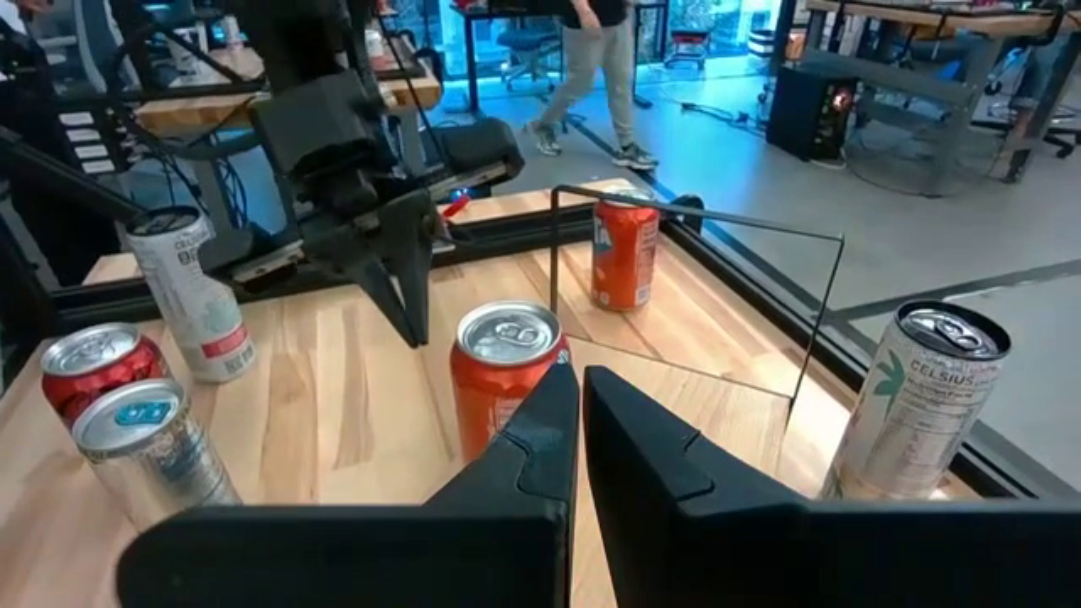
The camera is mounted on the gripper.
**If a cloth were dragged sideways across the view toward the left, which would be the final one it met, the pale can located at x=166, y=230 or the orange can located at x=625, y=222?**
The pale can.

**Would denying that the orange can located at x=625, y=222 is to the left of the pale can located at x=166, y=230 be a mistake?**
No.

